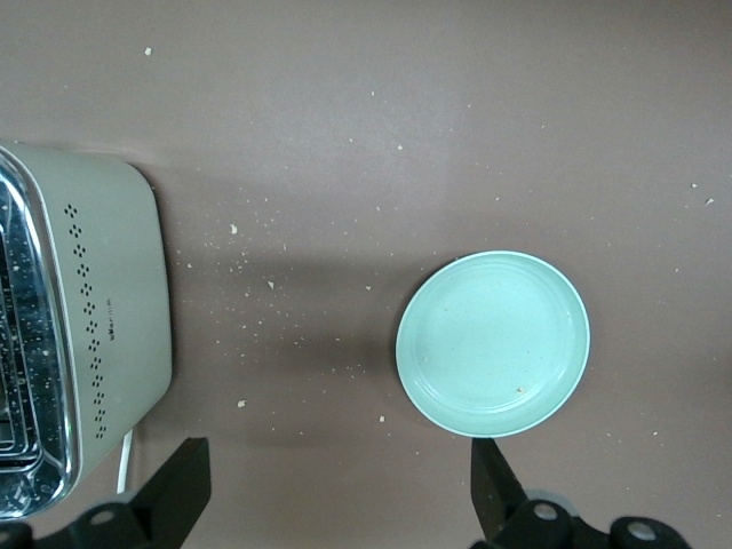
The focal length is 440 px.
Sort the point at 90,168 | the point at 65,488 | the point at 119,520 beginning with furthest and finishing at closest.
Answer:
the point at 90,168 > the point at 65,488 > the point at 119,520

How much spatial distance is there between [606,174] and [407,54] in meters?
0.231

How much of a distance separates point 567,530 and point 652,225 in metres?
0.451

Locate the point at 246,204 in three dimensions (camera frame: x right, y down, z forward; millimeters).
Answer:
(-121, -74, 434)

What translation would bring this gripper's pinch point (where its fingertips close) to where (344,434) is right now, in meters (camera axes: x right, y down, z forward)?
(-0.017, 0.108, 0.321)

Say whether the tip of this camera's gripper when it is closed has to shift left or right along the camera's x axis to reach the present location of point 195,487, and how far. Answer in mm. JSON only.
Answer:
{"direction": "left", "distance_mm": 45}

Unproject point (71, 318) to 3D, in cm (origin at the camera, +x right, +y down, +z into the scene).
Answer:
(-19.0, 2.5, 28.0)

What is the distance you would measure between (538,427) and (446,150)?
1.047 ft

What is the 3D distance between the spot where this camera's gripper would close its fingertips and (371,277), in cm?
29.6

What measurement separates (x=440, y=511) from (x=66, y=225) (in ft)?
1.543

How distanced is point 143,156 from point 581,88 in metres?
0.427

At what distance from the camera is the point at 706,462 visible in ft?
1.681

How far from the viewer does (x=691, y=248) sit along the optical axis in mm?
462

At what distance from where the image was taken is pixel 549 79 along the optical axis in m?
0.425

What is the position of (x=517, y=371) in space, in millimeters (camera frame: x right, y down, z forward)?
(159, 99, 476)

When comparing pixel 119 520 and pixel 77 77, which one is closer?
pixel 119 520

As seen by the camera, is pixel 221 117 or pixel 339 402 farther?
pixel 339 402

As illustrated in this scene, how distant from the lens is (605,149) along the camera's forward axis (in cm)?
43.9

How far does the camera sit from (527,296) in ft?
1.509

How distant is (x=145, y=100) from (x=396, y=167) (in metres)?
0.244

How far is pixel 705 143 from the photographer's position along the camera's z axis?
442 millimetres

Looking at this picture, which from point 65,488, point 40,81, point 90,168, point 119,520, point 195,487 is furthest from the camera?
point 40,81

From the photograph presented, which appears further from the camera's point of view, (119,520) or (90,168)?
(90,168)

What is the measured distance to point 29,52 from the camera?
0.400 metres

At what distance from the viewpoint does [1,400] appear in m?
0.283

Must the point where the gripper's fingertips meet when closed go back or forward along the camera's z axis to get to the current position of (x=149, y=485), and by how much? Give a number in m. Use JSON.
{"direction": "back", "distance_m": 0.046}

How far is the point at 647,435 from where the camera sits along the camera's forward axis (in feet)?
1.649
